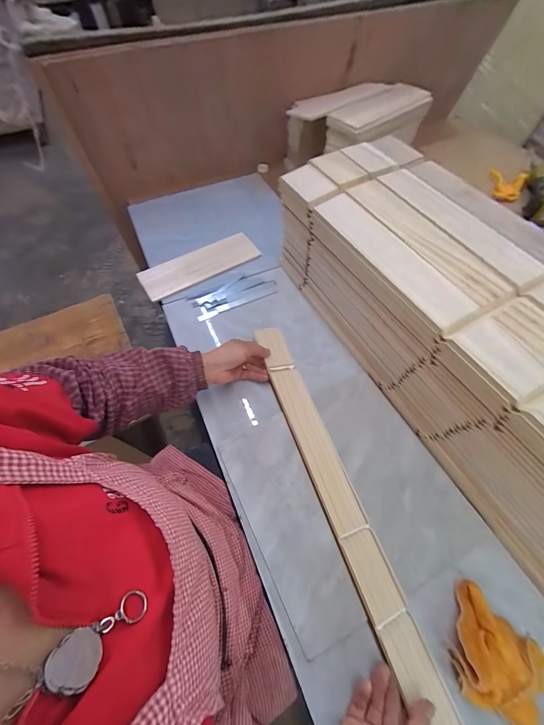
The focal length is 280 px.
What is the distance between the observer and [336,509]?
0.391 metres

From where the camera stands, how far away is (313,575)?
0.353 meters

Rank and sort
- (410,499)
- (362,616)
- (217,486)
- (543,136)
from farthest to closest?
(543,136), (217,486), (410,499), (362,616)

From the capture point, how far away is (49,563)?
0.166 metres

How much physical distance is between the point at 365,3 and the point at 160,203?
0.693 metres

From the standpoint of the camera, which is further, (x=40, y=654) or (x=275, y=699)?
(x=275, y=699)

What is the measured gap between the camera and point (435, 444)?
0.424 metres

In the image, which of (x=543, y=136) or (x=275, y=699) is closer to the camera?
(x=275, y=699)

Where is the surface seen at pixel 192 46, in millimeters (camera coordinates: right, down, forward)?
(-171, -677, 657)

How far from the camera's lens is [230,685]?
0.998 ft

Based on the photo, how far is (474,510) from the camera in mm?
405

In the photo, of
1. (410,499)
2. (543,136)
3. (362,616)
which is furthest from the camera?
(543,136)

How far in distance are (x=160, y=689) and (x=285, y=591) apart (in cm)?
22.5

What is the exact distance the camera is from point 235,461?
16.95 inches

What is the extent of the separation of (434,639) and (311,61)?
1.275 m

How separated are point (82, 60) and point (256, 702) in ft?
3.793

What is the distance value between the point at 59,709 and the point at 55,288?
75.33 inches

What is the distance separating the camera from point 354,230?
418mm

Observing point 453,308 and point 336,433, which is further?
point 336,433

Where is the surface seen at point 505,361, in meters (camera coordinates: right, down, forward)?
(0.246, 0.002, 0.295)

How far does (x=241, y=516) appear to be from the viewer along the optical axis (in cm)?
39.8

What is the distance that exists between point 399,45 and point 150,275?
0.899 meters

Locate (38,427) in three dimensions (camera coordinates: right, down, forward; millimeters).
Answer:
(-208, 60, 241)
